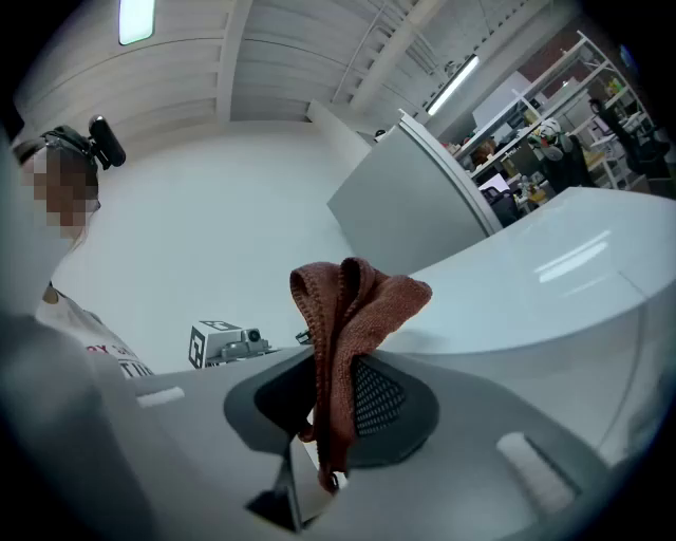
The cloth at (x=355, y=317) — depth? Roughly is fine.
9 centimetres

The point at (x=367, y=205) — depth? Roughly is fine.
67 centimetres

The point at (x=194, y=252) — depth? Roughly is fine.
57 centimetres

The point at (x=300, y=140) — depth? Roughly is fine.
120 centimetres

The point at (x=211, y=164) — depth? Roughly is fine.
76 centimetres

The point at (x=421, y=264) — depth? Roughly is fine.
59 centimetres

